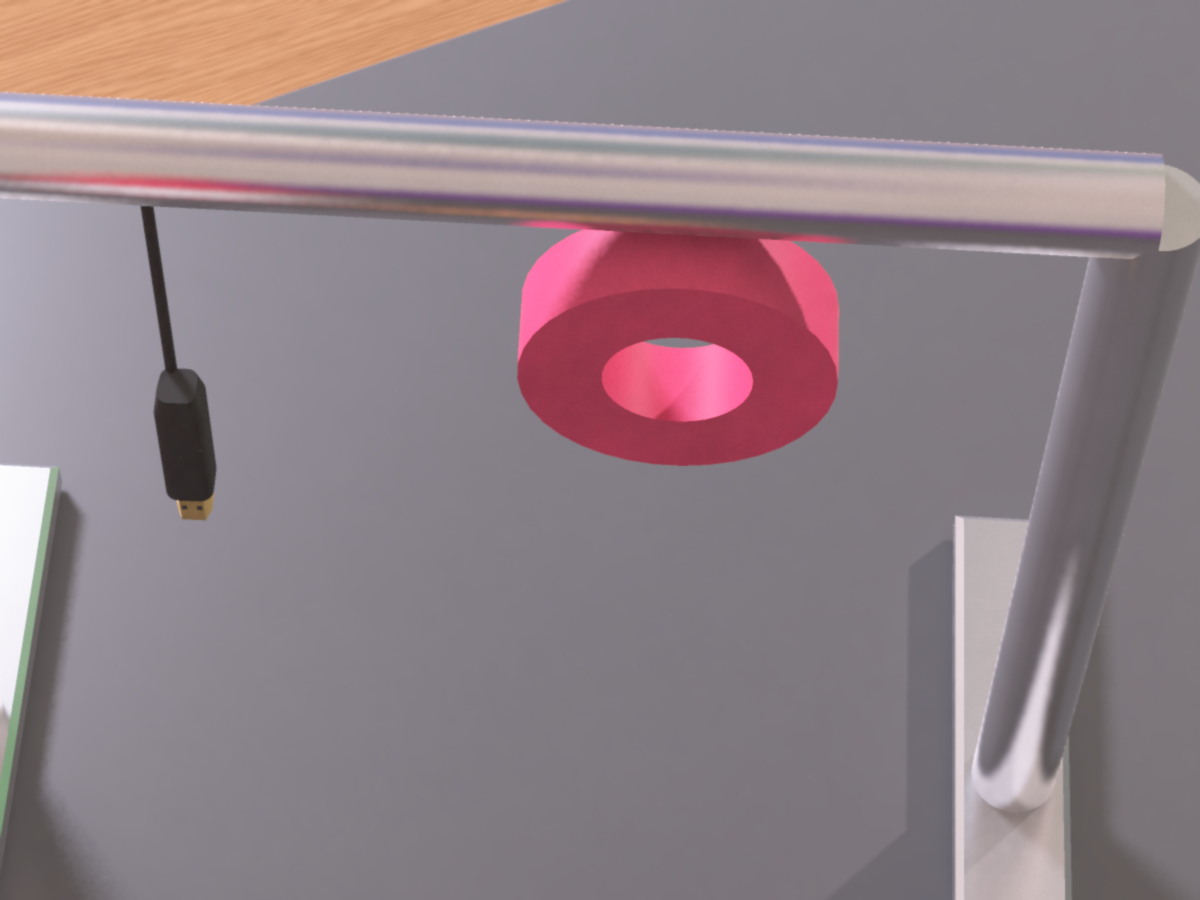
Give me the range from the camera to the spot at pixel (878,16).
The depth at the spot at pixel (878,16) is 109.4 cm.
Which of these two is further from the camera: the plug seen at (186,442), the spot at pixel (129,84)?
Checking the plug seen at (186,442) against the spot at pixel (129,84), the farther from the camera turns out to be the spot at pixel (129,84).
The spot at pixel (107,142) or the spot at pixel (970,787), which one's closer?
Comparing the spot at pixel (970,787) with the spot at pixel (107,142), the nearer to the camera is the spot at pixel (107,142).
Depth estimate for the spot at pixel (208,762), please.
The estimated depth of the spot at pixel (208,762) from the camera is 95.3 cm.
depth from camera for the spot at pixel (967,596)
Along the camera's viewing axis, the spot at pixel (967,596) is 97.1 cm out.
